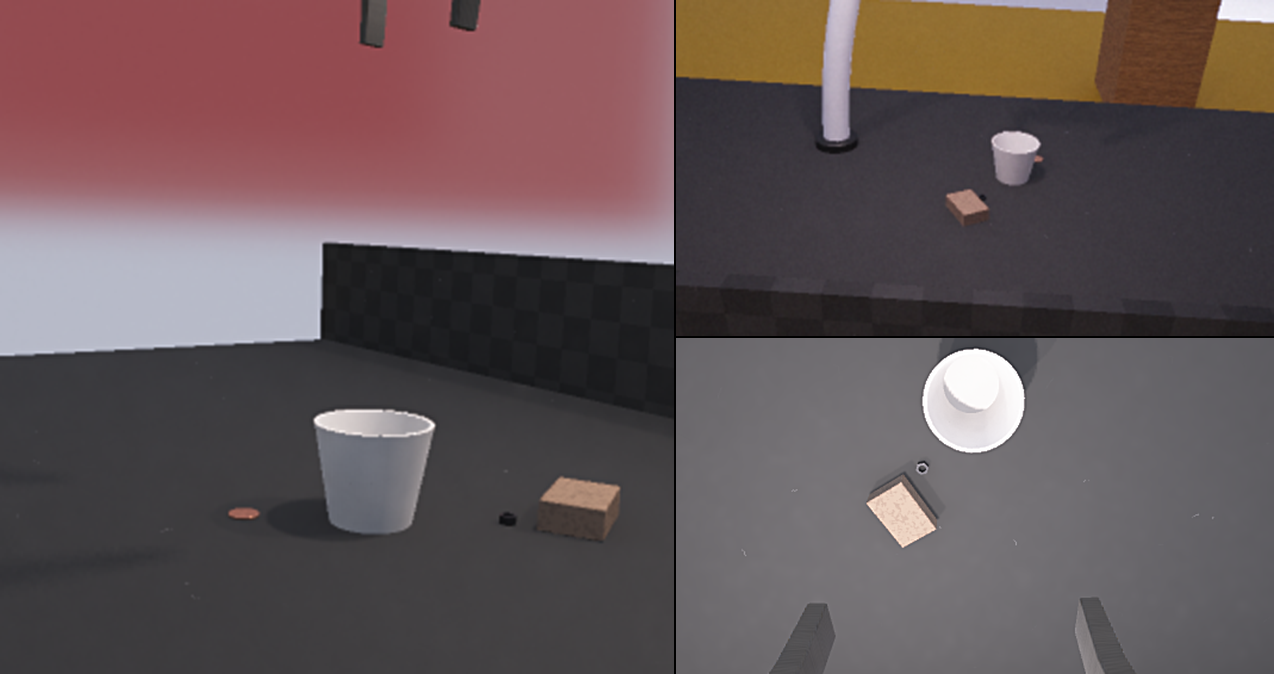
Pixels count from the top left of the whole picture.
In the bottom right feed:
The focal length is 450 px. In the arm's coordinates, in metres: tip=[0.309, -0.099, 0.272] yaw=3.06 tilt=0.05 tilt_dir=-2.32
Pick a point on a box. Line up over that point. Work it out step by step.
Box: pixel (902, 511)
Going straight down, the gripper lands at: (954, 393)
Error right in the picture ~ -0.065 m
Error up in the picture ~ -0.126 m
Picture right, in the arm's axes = (cos(yaw), sin(yaw)) = (cos(3.06), sin(3.06)) = (-0.997, 0.082)
Picture up, in the arm's axes = (-sin(yaw), cos(yaw)) = (-0.082, -0.997)
Move = error right * picture right + error up * picture up = -0.065 * (-0.997, 0.082) + (-0.126) * (-0.082, -0.997) = (0.075, 0.120) m
Target = tip + move = (0.309, -0.099) + (0.075, 0.120) = (0.384, 0.021) m
Distance to move = sqrt(0.075**2 + 0.120**2) = 0.142 m
Lined up already (within 0.02 m)? 0.142 >= 0.02, so no
